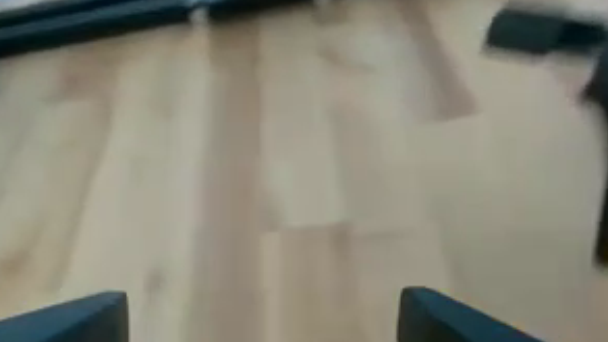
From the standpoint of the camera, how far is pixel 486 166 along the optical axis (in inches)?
15.15

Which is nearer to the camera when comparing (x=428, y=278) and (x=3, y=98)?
(x=428, y=278)

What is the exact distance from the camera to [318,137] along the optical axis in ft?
1.405

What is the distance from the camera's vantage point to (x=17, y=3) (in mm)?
693

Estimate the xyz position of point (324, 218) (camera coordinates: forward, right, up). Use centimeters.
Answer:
(36.6, 1.0, -2.6)

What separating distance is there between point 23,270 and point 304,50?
0.270 m

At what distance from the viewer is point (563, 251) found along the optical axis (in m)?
0.327

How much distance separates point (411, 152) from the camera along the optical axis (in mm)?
404

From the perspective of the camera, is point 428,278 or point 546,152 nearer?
point 428,278

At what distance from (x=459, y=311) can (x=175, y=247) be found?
0.279m

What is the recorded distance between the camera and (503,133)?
407mm

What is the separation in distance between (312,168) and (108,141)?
151mm

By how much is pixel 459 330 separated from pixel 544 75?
1.282ft

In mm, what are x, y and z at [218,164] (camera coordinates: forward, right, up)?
(420, -54, 4)

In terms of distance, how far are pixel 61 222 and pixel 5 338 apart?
13.35 inches

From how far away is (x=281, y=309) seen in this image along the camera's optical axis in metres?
0.318

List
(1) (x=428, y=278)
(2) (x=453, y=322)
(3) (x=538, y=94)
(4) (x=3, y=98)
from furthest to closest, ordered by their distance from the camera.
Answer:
1. (4) (x=3, y=98)
2. (3) (x=538, y=94)
3. (1) (x=428, y=278)
4. (2) (x=453, y=322)

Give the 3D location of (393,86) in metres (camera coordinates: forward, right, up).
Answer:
(0.464, 0.057, 0.056)

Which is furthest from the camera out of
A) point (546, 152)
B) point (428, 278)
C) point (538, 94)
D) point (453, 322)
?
point (538, 94)

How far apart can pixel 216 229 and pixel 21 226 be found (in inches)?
4.98

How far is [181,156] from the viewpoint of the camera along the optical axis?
0.431 meters

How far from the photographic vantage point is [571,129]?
40.1 centimetres

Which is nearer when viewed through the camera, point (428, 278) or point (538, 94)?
point (428, 278)
